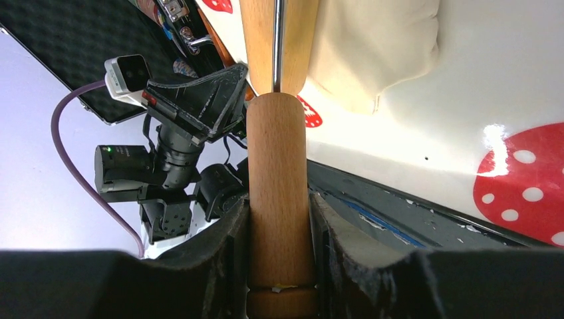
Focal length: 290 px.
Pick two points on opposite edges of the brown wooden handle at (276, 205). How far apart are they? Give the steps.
Physical size ≈ 2.4 cm
Opposite edges: (250, 205), (308, 205)
Size in pixels = 308 − 250 = 58 px
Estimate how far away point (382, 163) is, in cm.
21.4
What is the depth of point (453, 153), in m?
0.148
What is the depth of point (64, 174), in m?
0.638
